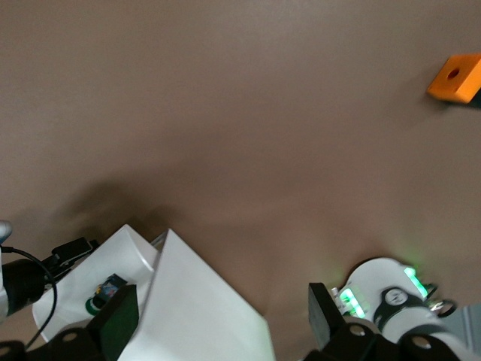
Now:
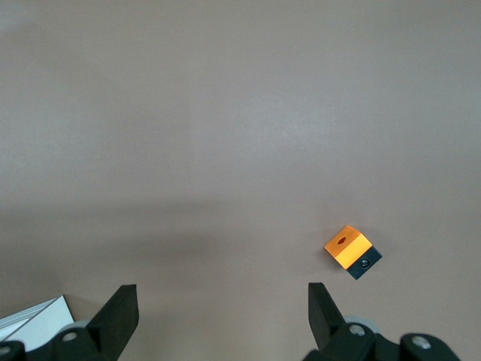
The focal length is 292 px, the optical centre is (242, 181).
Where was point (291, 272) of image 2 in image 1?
[394, 130]
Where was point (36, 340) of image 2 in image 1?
[176, 270]
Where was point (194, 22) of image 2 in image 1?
out of view
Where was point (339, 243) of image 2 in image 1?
[450, 77]
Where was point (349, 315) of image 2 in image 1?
[461, 155]
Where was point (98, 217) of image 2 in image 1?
[176, 140]
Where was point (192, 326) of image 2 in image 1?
[305, 215]
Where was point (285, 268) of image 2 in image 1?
[387, 128]
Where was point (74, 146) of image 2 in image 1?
[117, 67]
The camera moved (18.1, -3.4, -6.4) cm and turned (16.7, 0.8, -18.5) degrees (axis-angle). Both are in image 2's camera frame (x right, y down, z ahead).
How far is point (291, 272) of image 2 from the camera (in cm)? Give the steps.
Match in image 1: (394, 130)
Lens distortion: small
Without the rotation = (394, 130) rotated by (-16.7, -0.8, 18.5) degrees = (386, 265)
Parallax in x = 386 − 291 = 95 px
Pixels from centre = 386 − 242 = 144 px
Depth = (focal length × move right − pixels from centre × move ahead) / parallax = (292 × 18.1 − 144 × (-6.4)) / 95 = (5285.2 − (-921.6)) / 95 = 6206.8 / 95 = 65.3 cm
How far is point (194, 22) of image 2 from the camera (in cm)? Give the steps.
Match in image 1: out of view, so can't triangulate
Depth by eye ≈ 59.1 cm
